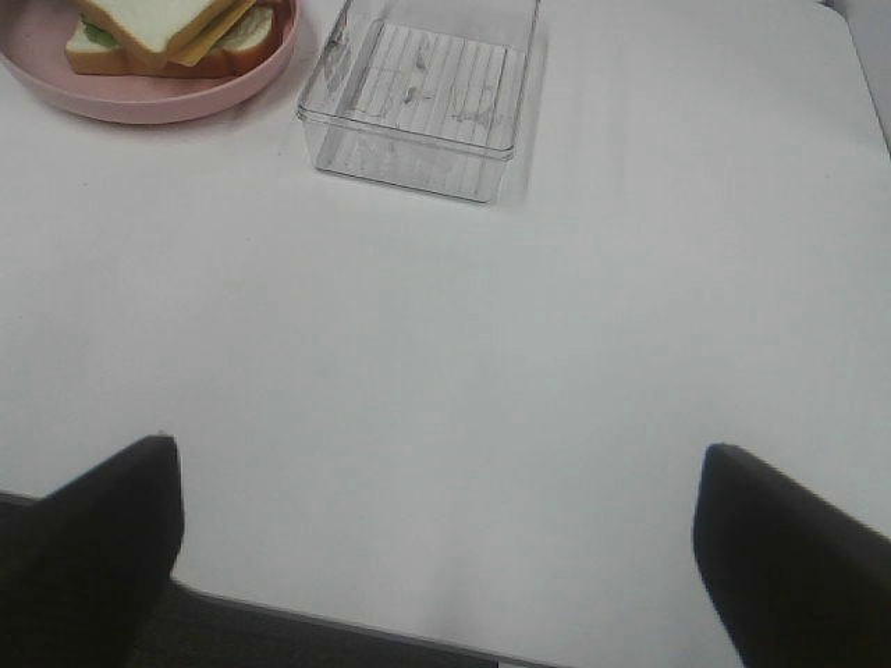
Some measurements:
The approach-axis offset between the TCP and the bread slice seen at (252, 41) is 413 mm.
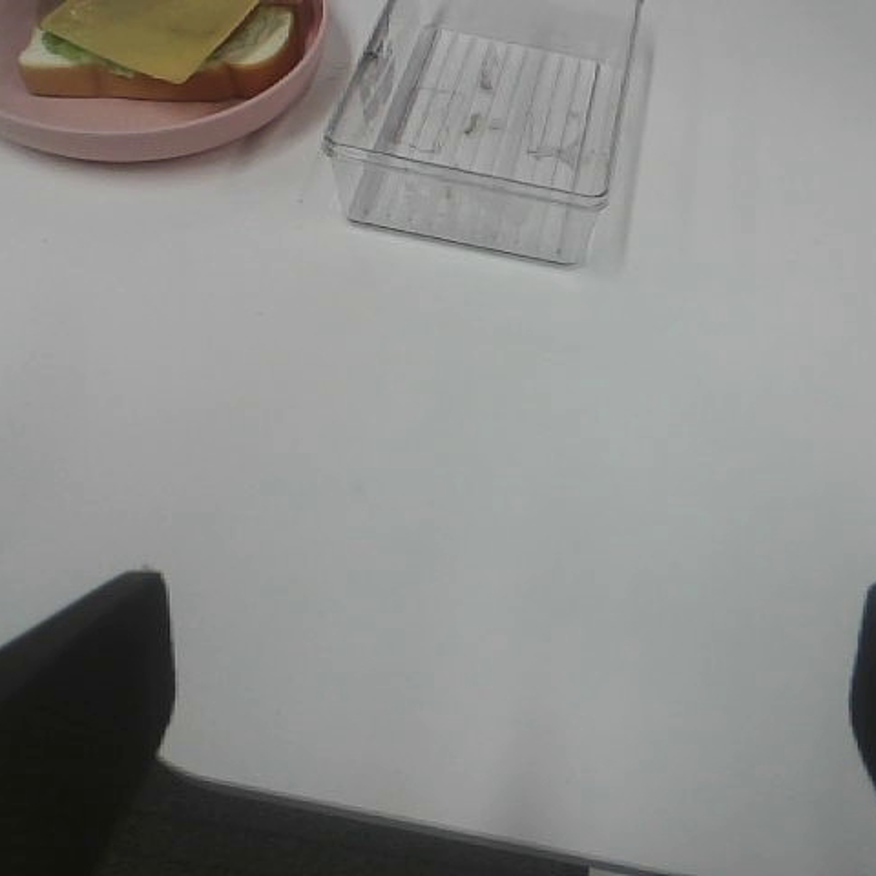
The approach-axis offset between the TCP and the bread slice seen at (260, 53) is 411 mm.
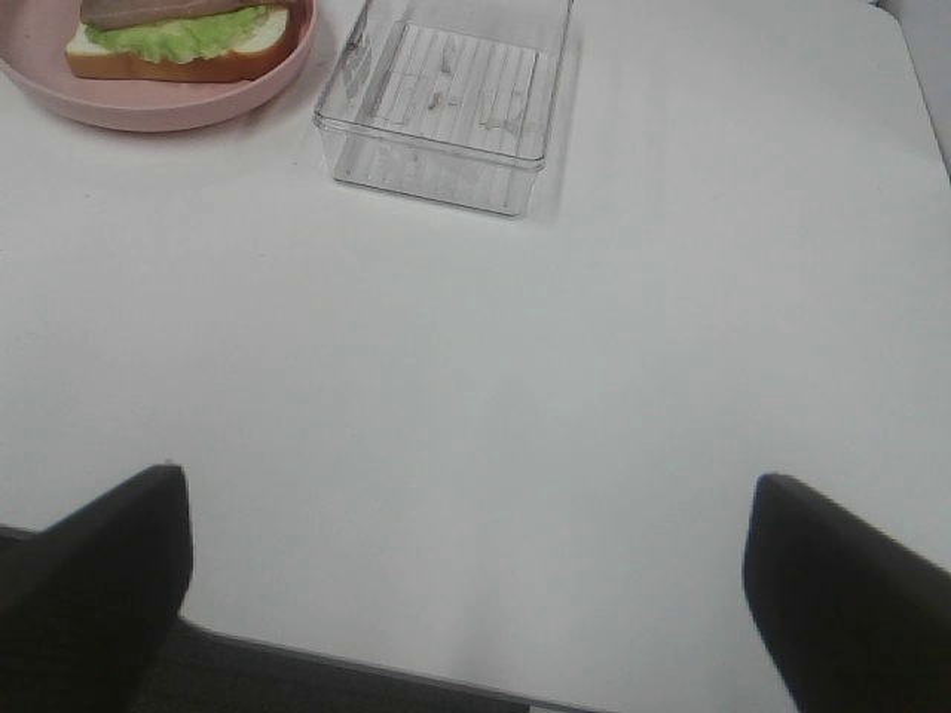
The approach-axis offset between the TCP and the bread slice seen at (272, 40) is 416 mm.
